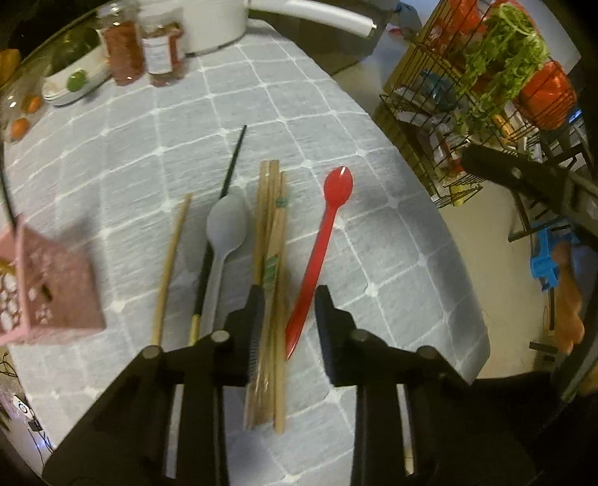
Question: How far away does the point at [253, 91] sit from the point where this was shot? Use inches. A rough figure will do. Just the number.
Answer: 10

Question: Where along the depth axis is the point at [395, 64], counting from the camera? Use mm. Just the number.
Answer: 1033

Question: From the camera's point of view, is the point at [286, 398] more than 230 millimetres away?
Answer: No.

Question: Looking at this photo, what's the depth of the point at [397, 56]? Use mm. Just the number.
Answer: 1136

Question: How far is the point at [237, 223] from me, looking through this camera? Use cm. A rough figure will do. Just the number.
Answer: 19

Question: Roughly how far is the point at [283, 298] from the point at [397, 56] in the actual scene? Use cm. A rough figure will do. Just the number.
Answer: 182

